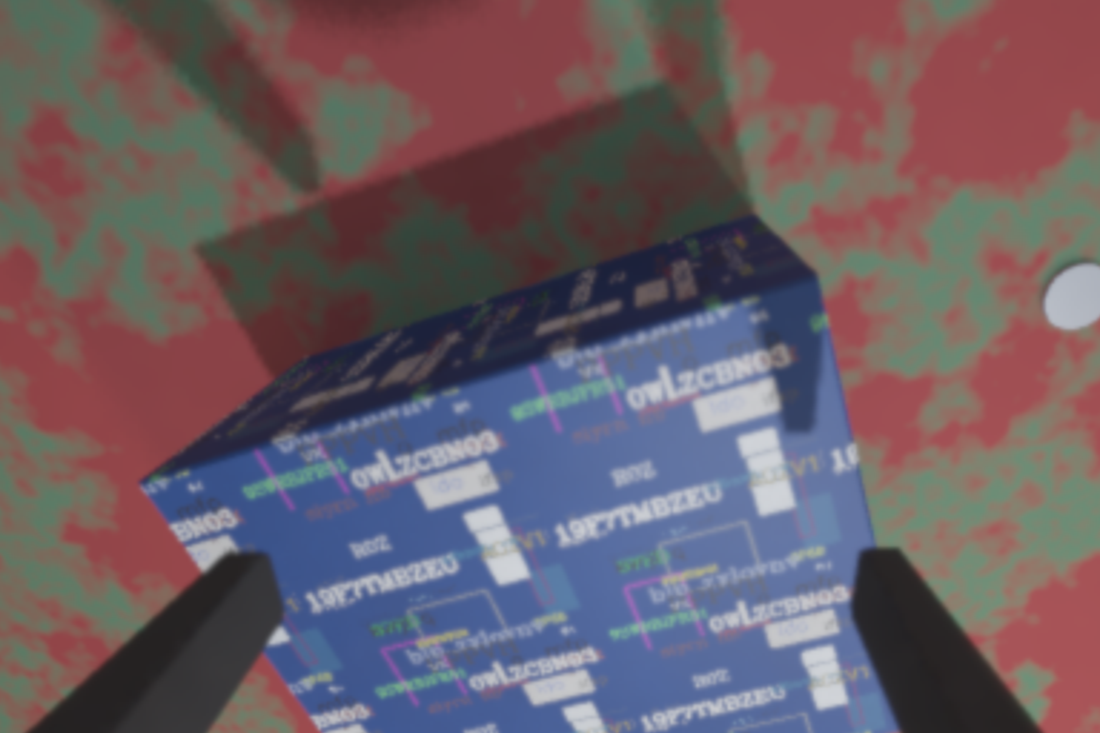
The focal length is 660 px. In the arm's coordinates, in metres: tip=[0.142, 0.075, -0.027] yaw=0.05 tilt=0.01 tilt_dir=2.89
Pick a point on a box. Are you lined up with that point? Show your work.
Box: at (560, 534)
Where the gripper would land: (584, 472)
Gap right in the picture ≈ -0.006 m
Gap up in the picture ≈ -0.015 m
Picture right, in the arm's axes = (cos(yaw), sin(yaw)) = (cos(0.05), sin(0.05)) = (0.999, 0.050)
Picture up, in the arm's axes = (-sin(yaw), cos(yaw)) = (-0.050, 0.999)
Move = gap right · picture right + gap up · picture up = -0.006 · (0.999, 0.050) + (-0.015) · (-0.050, 0.999) = (-0.005, -0.015) m
New position = tip + move = (0.142, 0.075) + (-0.005, -0.015) = (0.137, 0.060) m
Length of the move = √((-0.005)² + (-0.015)²) = 0.016 m
Lined up (within 0.02 m)? 0.016 < 0.02, so yes
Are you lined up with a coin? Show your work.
Coin: at (1078, 296)
Where the gripper would land: (584, 472)
Gap right in the picture ≈ 0.130 m
Gap up in the picture ≈ 0.017 m
Picture right, in the arm's axes = (cos(yaw), sin(yaw)) = (cos(0.05), sin(0.05)) = (0.999, 0.050)
Picture up, in the arm's axes = (-sin(yaw), cos(yaw)) = (-0.050, 0.999)
Move = gap right · picture right + gap up · picture up = 0.130 · (0.999, 0.050) + 0.017 · (-0.050, 0.999) = (0.129, 0.023) m
New position = tip + move = (0.142, 0.075) + (0.129, 0.023) = (0.271, 0.098) m
Length of the move = √(0.129² + 0.023²) = 0.131 m
Lined up (within 0.02 m)? 0.131 ≥ 0.02, so no
